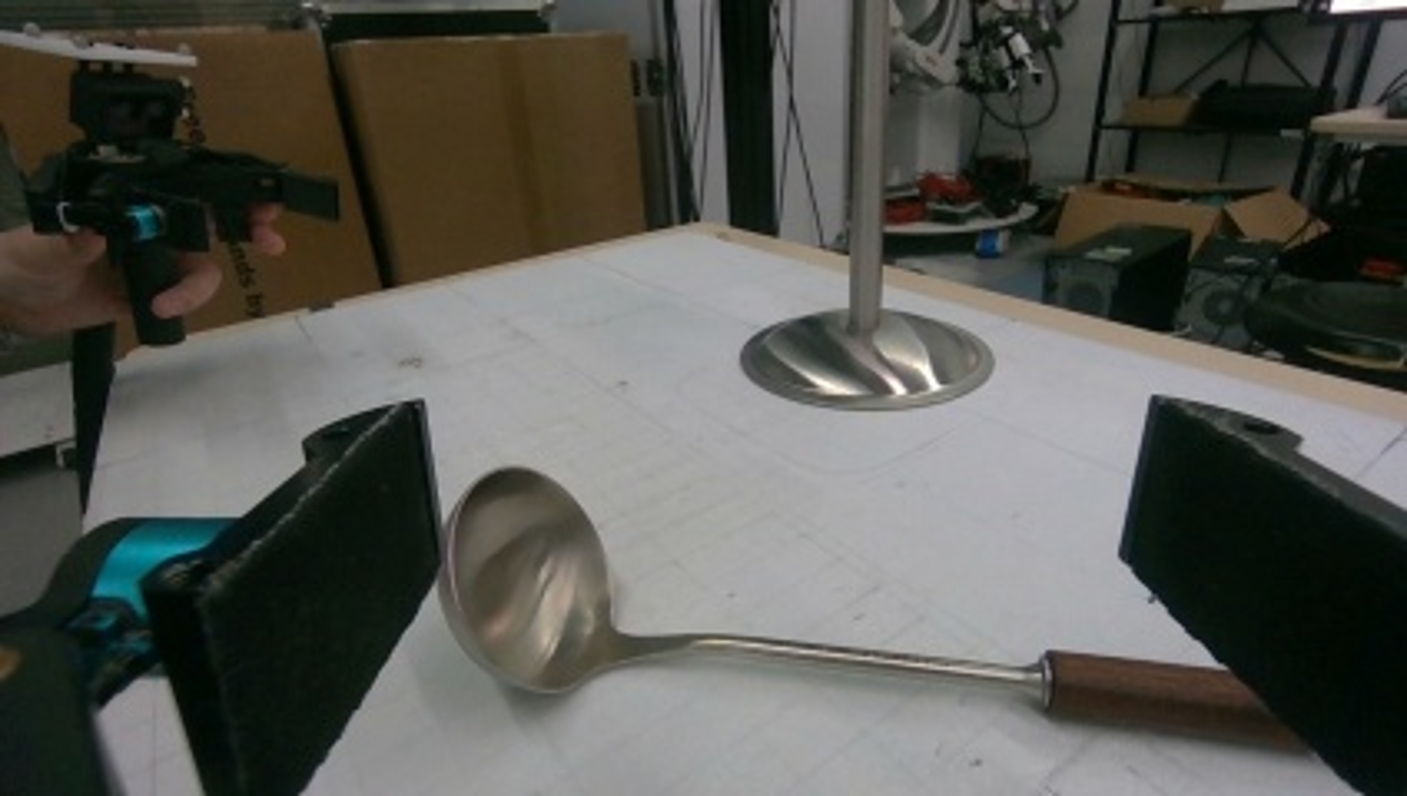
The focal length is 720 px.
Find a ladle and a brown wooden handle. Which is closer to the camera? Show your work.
Ladle: pixel (525, 578), depth ≈ 22.9 cm
Brown wooden handle: pixel (1192, 701), depth ≈ 18.4 cm
Compare the depths: 18.4 < 22.9
Closer: brown wooden handle
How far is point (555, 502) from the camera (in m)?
0.244
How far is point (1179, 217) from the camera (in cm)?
224.8
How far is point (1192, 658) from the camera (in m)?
0.209
